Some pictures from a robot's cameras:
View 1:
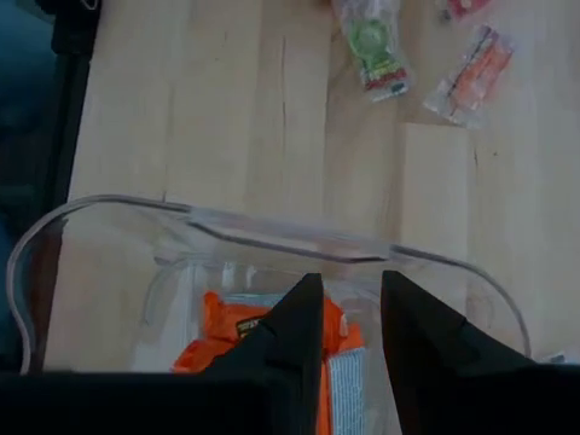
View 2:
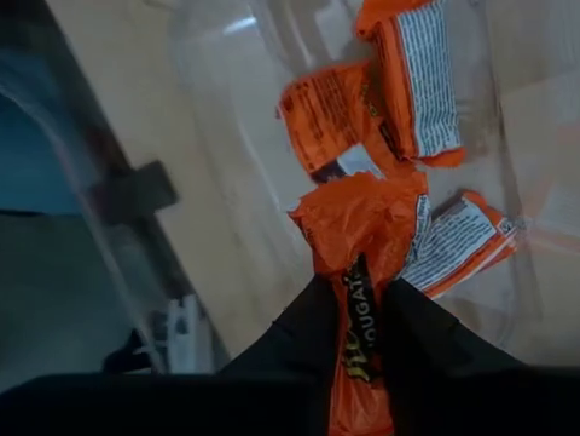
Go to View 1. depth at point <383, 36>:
0.251 meters.
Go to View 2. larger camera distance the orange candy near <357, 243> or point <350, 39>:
Point <350, 39>.
